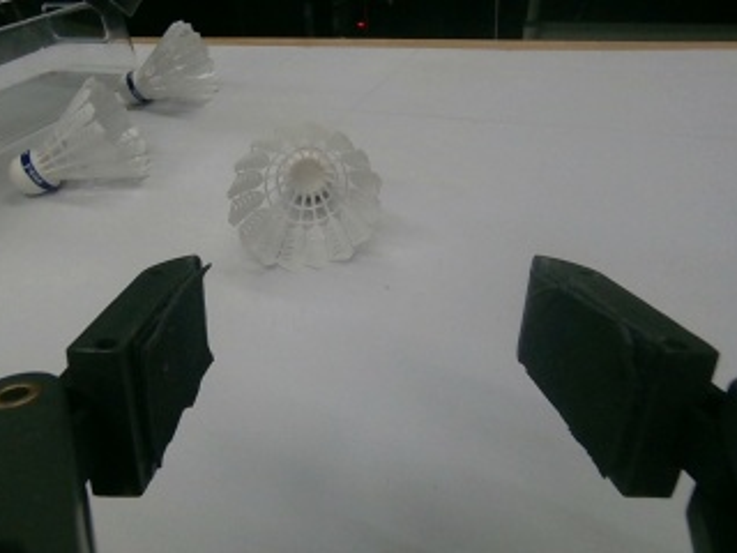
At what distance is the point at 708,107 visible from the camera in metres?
0.329

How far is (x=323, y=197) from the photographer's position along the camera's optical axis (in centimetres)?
22.4

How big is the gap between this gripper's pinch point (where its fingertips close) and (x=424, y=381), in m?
0.066

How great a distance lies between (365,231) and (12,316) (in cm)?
15.9

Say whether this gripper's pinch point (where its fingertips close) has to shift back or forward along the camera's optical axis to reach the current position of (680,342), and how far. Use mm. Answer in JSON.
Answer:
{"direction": "back", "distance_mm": 40}

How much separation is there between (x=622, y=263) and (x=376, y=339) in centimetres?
10.9

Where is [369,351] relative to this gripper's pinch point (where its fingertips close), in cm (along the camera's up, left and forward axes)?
(-1.8, -0.2, 6.8)

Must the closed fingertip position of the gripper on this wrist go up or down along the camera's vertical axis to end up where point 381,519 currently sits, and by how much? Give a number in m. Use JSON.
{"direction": "down", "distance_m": 0.056}

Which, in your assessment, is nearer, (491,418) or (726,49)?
(491,418)

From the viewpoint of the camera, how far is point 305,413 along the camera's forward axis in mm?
160

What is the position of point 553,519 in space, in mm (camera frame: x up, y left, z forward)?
(-63, -47, 133)

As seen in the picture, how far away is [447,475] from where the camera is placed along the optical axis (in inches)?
5.63

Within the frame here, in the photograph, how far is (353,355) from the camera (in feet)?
0.587

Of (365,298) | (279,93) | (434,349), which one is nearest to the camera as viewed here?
(434,349)

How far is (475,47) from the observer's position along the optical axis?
474 mm

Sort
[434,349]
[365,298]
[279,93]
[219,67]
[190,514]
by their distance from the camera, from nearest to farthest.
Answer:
[190,514], [434,349], [365,298], [279,93], [219,67]

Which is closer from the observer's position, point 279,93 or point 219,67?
point 279,93

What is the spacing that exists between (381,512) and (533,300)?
0.245ft

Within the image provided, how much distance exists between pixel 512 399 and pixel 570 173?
0.156m

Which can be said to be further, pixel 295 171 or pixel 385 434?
pixel 295 171

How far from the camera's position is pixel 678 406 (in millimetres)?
73

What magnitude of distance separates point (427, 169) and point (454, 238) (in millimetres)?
68

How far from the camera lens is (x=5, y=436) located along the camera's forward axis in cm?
5.5

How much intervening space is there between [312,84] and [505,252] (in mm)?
266

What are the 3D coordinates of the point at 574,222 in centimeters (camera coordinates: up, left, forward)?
(2.5, -9.3, 23.7)

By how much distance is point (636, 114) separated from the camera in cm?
32.7

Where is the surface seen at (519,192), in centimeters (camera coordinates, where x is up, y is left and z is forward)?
(4.2, -7.5, 26.0)
